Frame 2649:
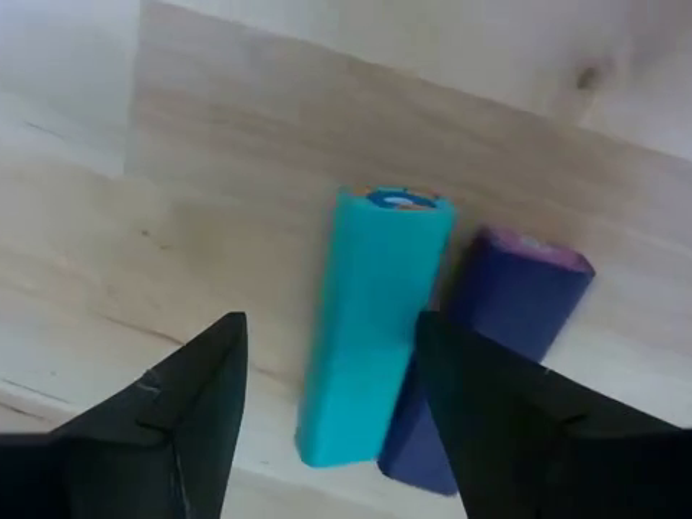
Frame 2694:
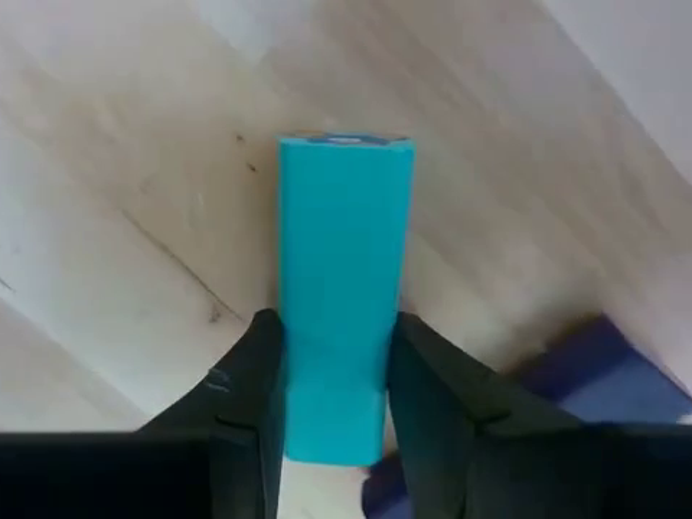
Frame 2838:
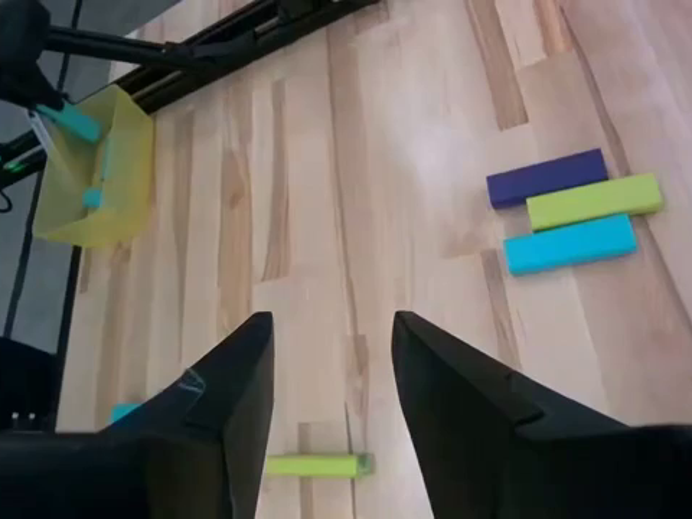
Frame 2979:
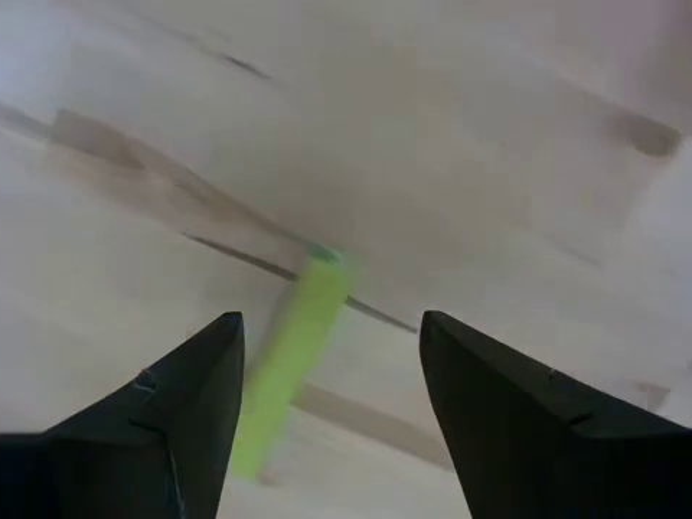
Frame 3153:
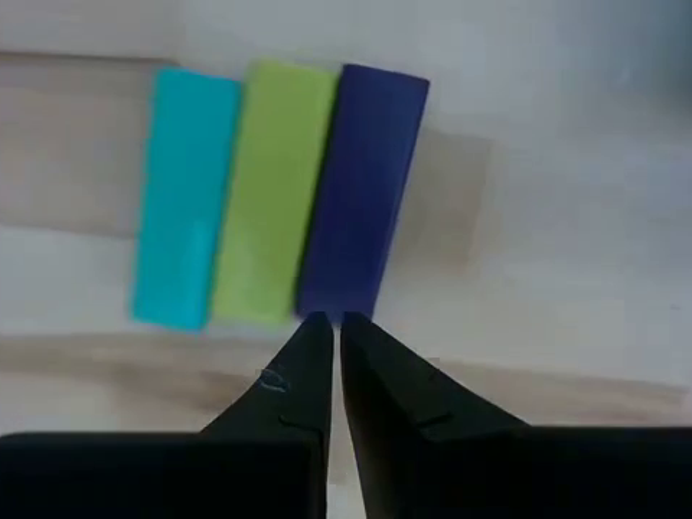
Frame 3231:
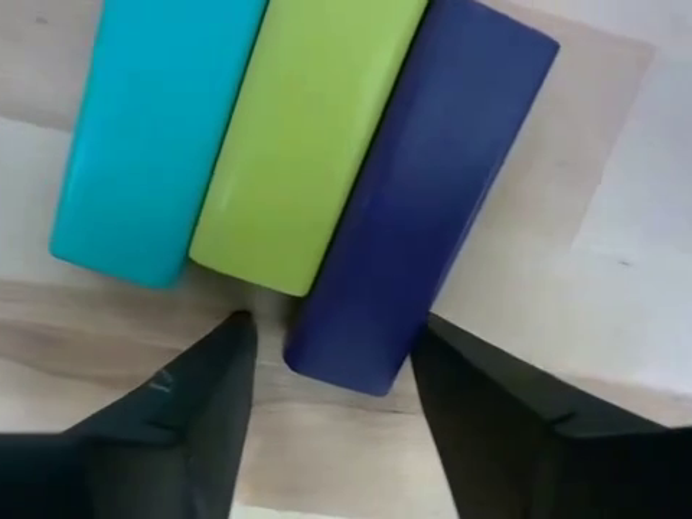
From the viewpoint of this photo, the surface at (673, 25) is ten centimetres away.
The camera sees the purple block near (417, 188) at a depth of eight centimetres.
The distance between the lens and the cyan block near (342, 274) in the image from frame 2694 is nine centimetres.
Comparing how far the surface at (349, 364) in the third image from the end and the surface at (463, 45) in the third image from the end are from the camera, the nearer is the surface at (463, 45) in the third image from the end.
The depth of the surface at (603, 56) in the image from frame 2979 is fourteen centimetres.
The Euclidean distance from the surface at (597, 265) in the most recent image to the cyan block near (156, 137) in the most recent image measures ten centimetres.
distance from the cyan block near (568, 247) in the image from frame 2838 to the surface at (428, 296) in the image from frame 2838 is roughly ten centimetres
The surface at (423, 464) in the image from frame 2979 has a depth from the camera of eighteen centimetres.
